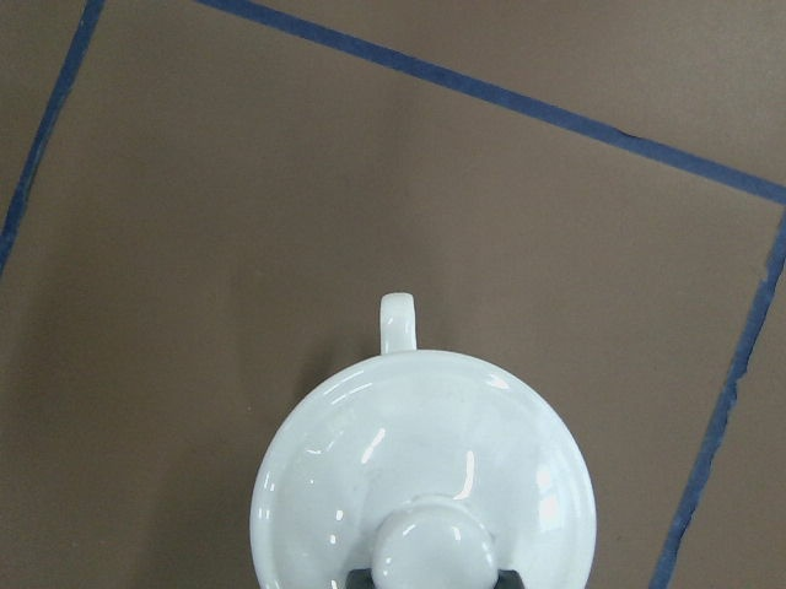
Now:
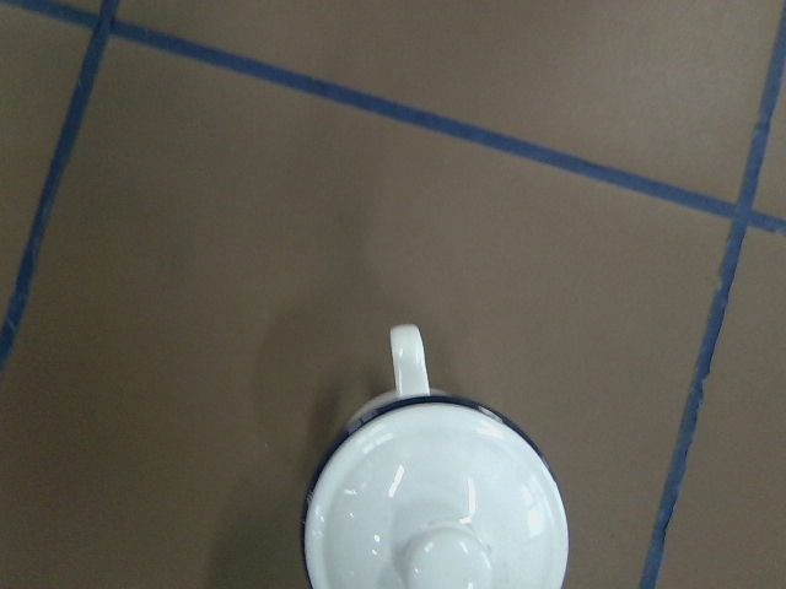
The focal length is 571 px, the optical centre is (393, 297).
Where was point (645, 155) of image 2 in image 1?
[689, 126]
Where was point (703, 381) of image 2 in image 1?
[738, 380]
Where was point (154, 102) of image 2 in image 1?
[158, 43]
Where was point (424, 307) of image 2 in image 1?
[429, 278]
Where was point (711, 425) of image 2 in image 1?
[742, 432]
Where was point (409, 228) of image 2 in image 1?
[420, 193]
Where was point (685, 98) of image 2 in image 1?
[740, 66]
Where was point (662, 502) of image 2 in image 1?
[680, 513]
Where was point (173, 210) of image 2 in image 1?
[170, 158]
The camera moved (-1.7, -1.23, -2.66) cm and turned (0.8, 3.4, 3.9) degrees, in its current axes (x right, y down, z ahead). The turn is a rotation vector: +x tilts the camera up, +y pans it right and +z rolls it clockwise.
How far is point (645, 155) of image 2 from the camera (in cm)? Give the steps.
In image 1: (689, 126)
Lens distortion: small
With the camera's turn undone = (689, 126) rotated by (-0.8, -3.4, -3.9) degrees = (635, 121)
Parallax in y = 121 - 155 = -34 px
Pixels from centre = 121 - 297 = -176 px
Depth = (focal length * move down - pixels from centre * move ahead) / parallax = (571 * (-1.23) - (-176) * (-2.66)) / (-34) = (-702.33 - 468.16) / (-34) = -1170.49 / (-34) = 34.4 cm
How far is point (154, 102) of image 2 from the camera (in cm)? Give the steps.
In image 1: (158, 43)
Lens distortion: small
With the camera's turn undone = (158, 43) rotated by (-0.8, -3.4, -3.9) degrees = (102, 64)
Parallax in x = 102 - 154 = -52 px
Pixels from centre = 102 - 393 = -291 px
Depth = (focal length * move right - pixels from centre * move ahead) / parallax = (571 * (-1.7) - (-291) * (-2.66)) / (-52) = (-970.7 - 774.06) / (-52) = -1744.76 / (-52) = 33.6 cm
